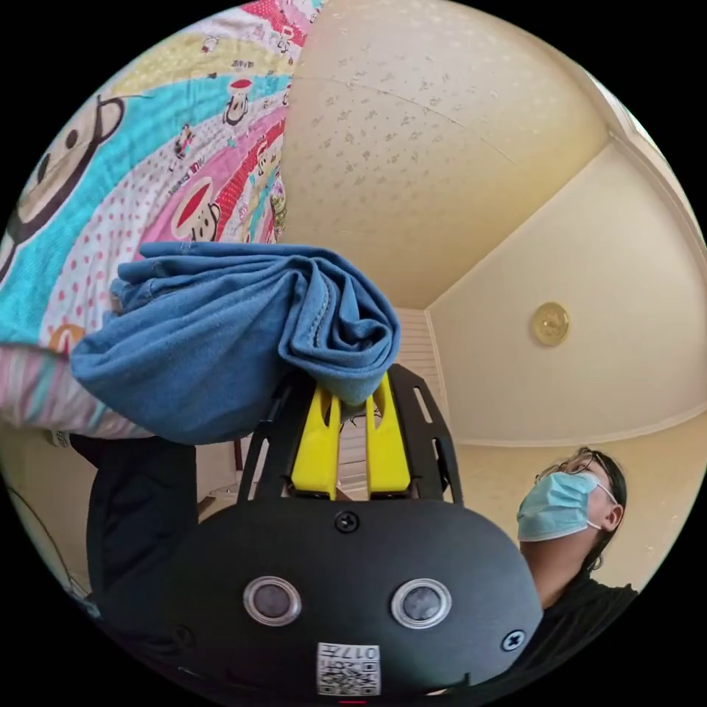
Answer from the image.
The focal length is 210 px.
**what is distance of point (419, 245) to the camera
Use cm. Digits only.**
241.5

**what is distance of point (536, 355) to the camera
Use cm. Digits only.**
180.7

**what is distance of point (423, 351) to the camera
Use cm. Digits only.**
378.5

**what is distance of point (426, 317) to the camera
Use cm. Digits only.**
398.0

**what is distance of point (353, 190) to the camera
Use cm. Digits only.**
161.8

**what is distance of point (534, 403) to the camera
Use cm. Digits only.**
179.7

